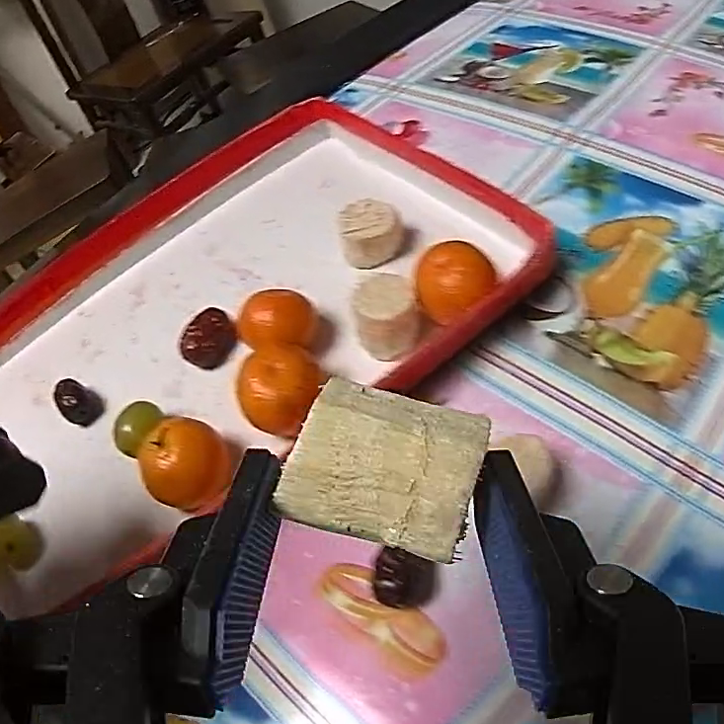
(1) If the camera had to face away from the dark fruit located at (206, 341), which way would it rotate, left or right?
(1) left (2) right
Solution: 2
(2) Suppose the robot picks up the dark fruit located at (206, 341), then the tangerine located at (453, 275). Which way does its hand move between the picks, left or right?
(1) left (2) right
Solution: 2
